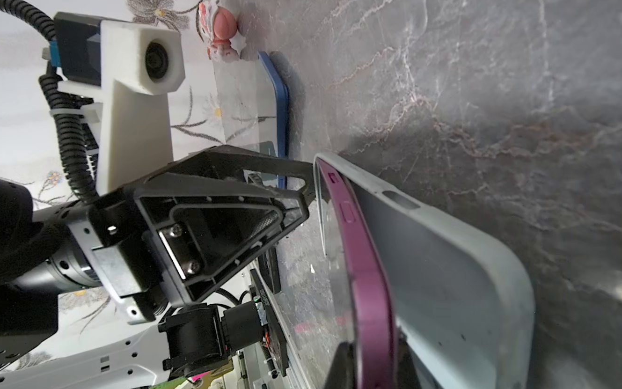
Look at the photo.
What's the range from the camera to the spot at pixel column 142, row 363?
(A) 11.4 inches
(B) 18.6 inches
B
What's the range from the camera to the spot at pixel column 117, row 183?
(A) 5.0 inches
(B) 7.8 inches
B
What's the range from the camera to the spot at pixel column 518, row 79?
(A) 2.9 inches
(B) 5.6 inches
A
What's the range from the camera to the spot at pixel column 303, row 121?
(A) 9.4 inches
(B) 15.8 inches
A
